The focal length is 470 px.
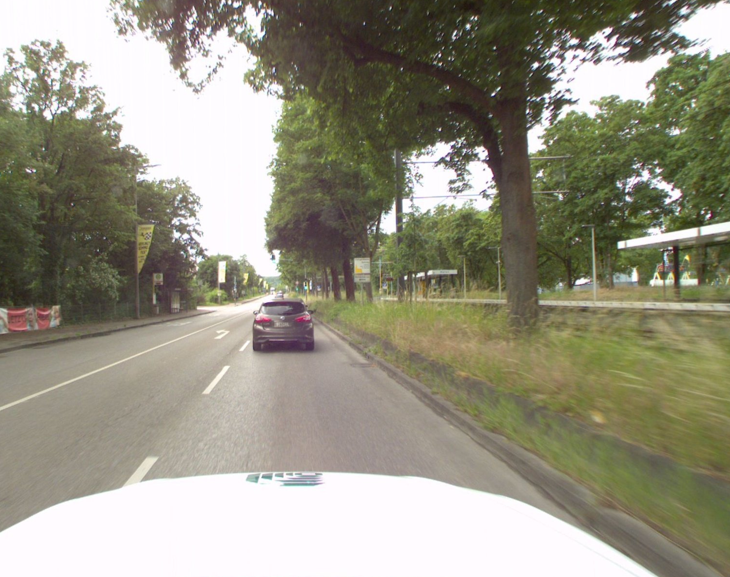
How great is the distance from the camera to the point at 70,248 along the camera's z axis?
26206 mm

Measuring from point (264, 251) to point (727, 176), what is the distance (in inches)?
961

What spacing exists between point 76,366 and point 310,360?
5.38 m

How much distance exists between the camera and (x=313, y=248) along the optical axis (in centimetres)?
3488

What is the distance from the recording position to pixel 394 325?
12.1m

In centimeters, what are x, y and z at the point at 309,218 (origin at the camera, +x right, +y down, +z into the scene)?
(-378, -444, 3005)

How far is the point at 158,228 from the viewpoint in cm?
3721

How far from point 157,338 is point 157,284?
2142 centimetres

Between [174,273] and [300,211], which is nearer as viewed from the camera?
[300,211]

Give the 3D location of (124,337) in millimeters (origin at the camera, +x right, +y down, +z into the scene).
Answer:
(-9697, 1950, 17501)

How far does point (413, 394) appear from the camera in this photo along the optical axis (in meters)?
7.38

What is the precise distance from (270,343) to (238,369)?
2.99m

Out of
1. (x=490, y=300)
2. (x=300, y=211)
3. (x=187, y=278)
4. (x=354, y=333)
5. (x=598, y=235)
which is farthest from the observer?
(x=187, y=278)

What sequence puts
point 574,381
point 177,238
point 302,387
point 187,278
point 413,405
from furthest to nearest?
1. point 187,278
2. point 177,238
3. point 302,387
4. point 413,405
5. point 574,381

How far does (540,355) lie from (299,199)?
60.9 ft

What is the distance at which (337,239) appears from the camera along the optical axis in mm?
30769

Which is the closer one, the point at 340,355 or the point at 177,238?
the point at 340,355

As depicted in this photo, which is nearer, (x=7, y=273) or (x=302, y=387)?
(x=302, y=387)

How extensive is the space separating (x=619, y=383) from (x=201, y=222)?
42.9 m

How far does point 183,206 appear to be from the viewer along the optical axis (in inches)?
1725

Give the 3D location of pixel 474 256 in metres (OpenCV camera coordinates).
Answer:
(10.26, -3.13, 49.66)

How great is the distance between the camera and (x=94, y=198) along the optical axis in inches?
882

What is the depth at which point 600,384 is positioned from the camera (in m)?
4.57
